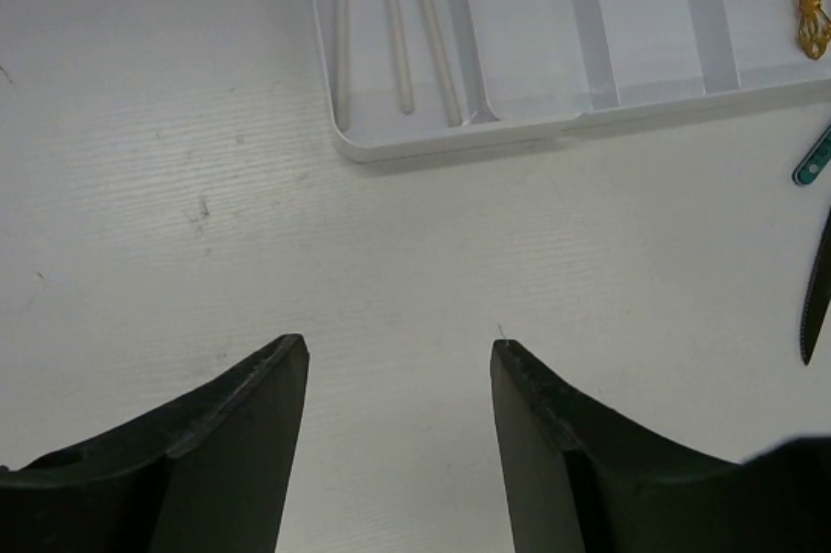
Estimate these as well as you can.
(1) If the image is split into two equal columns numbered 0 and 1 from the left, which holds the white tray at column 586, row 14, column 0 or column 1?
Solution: Column 1.
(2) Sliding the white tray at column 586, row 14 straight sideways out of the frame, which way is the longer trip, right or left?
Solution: Left.
